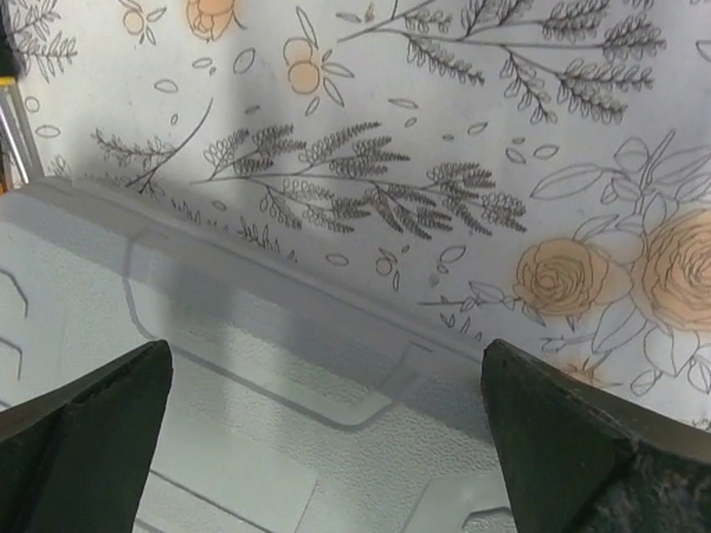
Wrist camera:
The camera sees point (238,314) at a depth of 15.2 cm.
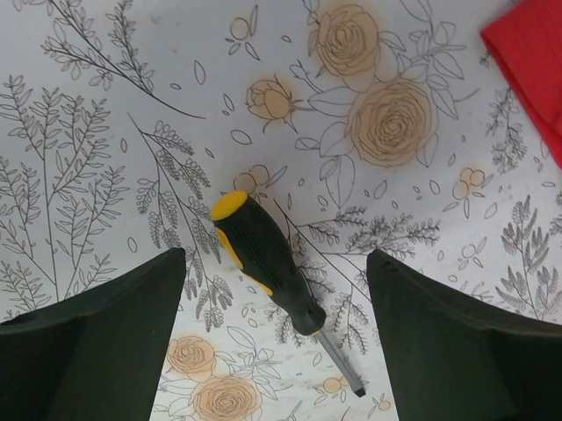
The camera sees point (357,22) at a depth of 13.6 cm.
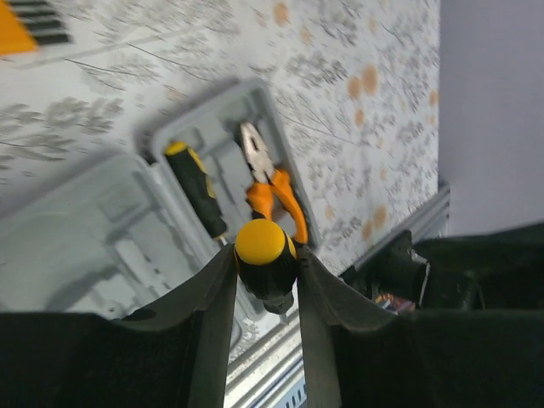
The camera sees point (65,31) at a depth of 19.5 cm.
